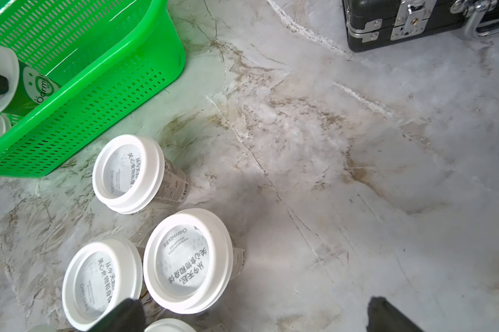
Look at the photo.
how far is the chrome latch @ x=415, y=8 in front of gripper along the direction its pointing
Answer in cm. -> Looks like 17.8 cm.
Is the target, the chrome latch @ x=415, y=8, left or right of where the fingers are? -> Going by the photo, right.
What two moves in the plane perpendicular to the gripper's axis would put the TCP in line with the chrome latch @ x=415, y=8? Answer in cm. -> You'd move 13.5 cm to the right and 11.7 cm up.
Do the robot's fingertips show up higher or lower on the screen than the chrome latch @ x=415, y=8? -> The robot's fingertips are lower in the photo.
